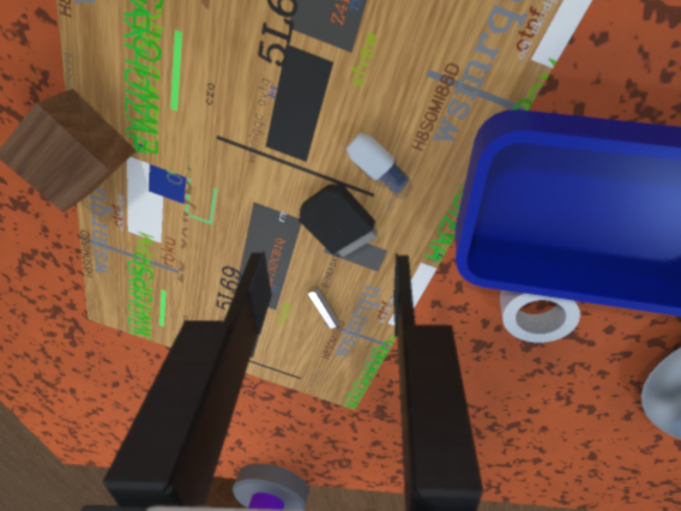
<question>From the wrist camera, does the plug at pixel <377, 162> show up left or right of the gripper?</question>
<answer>right</answer>
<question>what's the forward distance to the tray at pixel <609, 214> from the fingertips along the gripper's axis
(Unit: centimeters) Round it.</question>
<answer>approximately 8 cm</answer>
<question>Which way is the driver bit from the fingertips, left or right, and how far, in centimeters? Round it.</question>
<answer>left by 2 cm</answer>
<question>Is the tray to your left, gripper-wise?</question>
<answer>no</answer>
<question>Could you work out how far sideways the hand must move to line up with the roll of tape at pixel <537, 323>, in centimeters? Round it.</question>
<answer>right by 13 cm</answer>
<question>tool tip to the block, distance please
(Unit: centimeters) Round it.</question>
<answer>approximately 20 cm</answer>
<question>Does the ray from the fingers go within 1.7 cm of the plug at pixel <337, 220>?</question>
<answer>no</answer>
